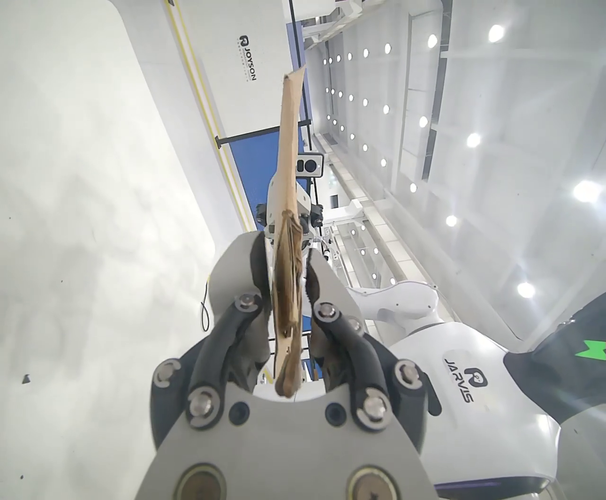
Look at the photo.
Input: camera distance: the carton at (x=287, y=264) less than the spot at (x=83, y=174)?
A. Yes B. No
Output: A
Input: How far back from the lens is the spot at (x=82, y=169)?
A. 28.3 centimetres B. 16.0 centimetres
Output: A
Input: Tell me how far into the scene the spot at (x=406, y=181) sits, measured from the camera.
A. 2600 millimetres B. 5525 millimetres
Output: B
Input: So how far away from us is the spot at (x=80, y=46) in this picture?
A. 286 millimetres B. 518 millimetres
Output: A
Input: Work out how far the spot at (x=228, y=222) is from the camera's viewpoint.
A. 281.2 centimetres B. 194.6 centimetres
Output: A
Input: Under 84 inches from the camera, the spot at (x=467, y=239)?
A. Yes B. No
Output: B
